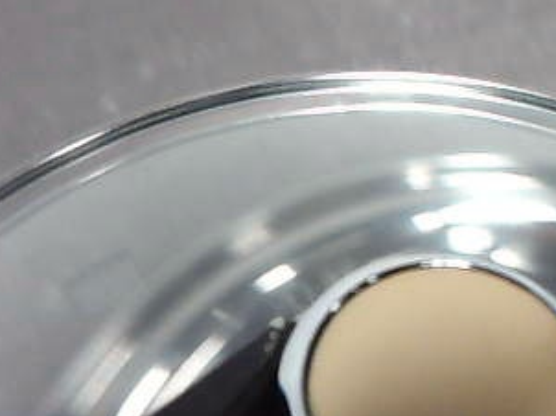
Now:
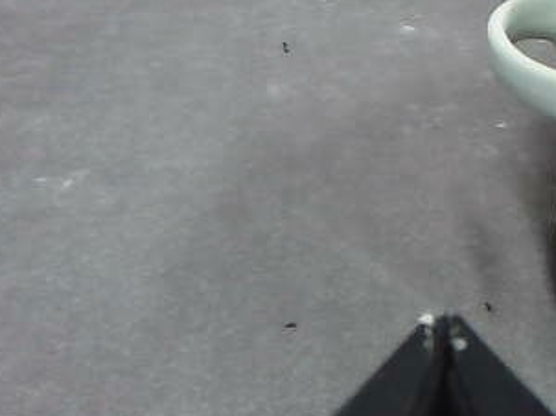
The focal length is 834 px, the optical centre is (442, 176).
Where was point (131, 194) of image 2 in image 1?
out of view
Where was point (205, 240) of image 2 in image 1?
out of view
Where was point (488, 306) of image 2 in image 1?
out of view
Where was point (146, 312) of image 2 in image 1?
out of view
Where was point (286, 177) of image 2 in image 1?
out of view
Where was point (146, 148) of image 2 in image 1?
out of view
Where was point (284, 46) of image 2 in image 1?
out of view
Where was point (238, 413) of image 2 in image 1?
out of view
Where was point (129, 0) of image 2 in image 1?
out of view
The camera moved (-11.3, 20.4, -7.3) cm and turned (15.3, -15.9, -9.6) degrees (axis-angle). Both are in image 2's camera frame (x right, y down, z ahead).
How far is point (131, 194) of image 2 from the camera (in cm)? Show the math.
Same point in image 1: out of view, so can't triangulate
Depth by eye ≈ 37.8 cm
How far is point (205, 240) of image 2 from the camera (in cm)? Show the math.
Same point in image 1: out of view, so can't triangulate
Depth by eye ≈ 34.9 cm
